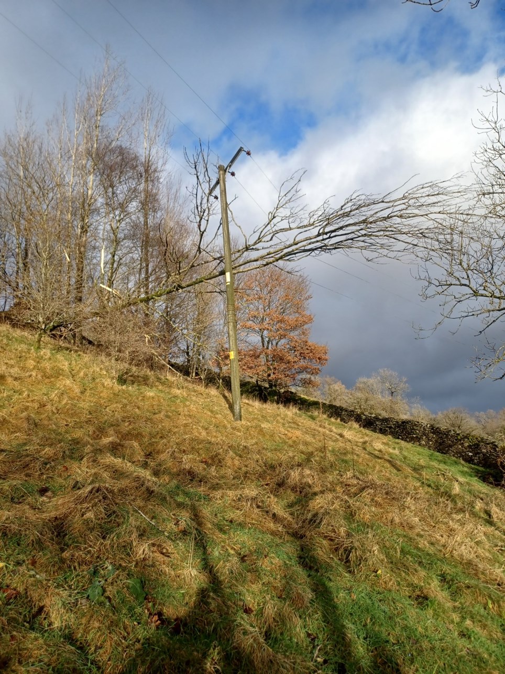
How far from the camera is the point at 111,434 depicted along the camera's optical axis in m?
5.06

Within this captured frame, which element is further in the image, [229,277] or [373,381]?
[373,381]

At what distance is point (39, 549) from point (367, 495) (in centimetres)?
378

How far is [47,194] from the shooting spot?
43.0 feet

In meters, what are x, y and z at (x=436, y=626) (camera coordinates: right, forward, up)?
(1.38, 2.46, -2.17)

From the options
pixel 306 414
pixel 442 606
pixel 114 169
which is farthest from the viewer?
pixel 114 169

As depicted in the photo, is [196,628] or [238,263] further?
[238,263]

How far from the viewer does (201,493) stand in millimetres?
3873

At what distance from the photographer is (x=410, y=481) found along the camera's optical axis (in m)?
6.34

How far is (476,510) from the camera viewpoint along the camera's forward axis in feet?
17.4

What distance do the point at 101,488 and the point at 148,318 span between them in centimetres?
699

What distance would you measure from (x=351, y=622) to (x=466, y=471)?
873 cm

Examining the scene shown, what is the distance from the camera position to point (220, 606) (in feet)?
7.59

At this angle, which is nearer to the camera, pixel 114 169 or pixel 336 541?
pixel 336 541

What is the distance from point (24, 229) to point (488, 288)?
14.4 metres

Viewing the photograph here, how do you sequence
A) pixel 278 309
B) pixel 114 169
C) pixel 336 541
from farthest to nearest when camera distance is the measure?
1. pixel 278 309
2. pixel 114 169
3. pixel 336 541

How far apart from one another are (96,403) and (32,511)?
12.5ft

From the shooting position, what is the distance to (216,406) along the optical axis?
8.52m

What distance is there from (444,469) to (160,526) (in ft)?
25.7

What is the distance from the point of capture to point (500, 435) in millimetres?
14609

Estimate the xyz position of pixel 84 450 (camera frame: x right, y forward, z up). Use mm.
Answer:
(-2208, 4289, -1483)

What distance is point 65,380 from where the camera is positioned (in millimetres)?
6945

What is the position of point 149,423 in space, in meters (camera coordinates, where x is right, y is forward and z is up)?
(-1.87, 5.93, -1.57)
